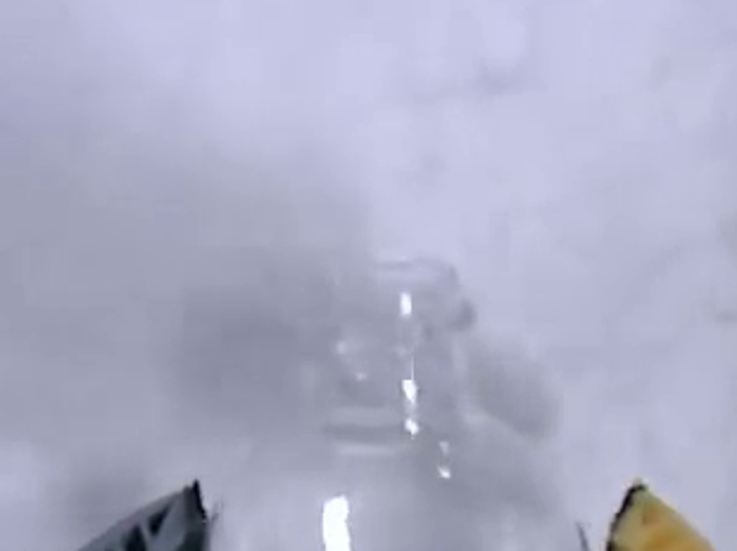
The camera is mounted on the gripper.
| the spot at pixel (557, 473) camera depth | 13.0 cm |
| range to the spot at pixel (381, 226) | 12.3 cm |
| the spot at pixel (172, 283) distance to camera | 12.3 cm |
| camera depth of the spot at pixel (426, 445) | 12.3 cm |
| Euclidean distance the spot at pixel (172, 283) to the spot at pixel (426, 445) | 3.5 cm |
